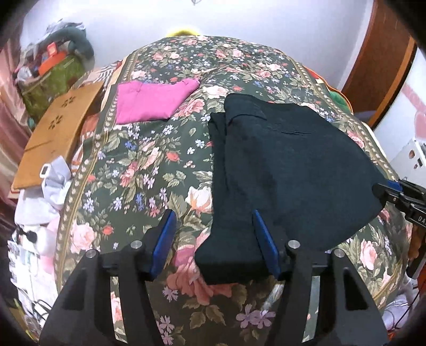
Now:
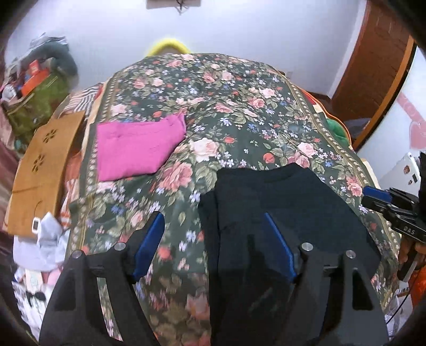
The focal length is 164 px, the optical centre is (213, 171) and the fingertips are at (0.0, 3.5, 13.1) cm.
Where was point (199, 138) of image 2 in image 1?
[211, 85]
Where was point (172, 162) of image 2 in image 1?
[187, 101]
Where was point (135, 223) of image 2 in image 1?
[146, 149]
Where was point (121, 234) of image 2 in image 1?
[131, 163]
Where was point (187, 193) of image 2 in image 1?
[198, 116]
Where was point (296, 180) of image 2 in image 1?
[296, 112]
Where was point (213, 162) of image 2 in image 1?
[223, 99]
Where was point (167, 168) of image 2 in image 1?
[182, 105]
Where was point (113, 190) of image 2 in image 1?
[129, 127]
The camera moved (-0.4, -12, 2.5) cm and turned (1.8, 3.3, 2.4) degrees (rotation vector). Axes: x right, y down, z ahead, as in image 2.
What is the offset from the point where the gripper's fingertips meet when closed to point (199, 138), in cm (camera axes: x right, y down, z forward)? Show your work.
Match in image 1: (211, 85)
Lens distortion: too large to triangulate
Depth ~ 31.8 cm
Right of the camera ~ -2.9 cm
Down from the camera ~ -6.5 cm
Offset = (right, down, depth) - fingertips = (-2.9, -6.5, 31.8) - (0.0, 3.5, 13.1) = (-2.9, -10.0, 18.7) cm
Between the fingers? no
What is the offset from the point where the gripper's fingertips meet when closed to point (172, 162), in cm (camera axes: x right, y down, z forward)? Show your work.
Match in image 1: (187, 101)
Lens distortion: too large to triangulate
Depth ~ 29.7 cm
Right of the camera ~ -7.6 cm
Down from the camera ~ -1.6 cm
Offset = (right, down, depth) - fingertips = (-7.6, -1.6, 29.7) - (0.0, 3.5, 13.1) = (-7.6, -5.1, 16.6) cm
Between the fingers? no
